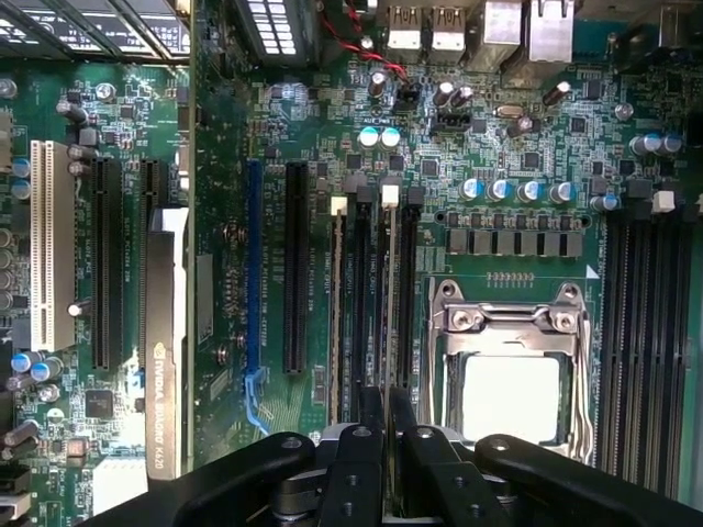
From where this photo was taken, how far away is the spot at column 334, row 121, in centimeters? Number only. 19
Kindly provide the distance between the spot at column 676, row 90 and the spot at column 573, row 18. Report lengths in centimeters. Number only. 6
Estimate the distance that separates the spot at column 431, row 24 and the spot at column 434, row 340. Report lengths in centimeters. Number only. 13
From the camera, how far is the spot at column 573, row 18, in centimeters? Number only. 17
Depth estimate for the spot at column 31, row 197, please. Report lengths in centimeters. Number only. 18
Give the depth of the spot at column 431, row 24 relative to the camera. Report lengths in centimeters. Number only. 17
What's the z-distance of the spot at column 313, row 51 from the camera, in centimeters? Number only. 17
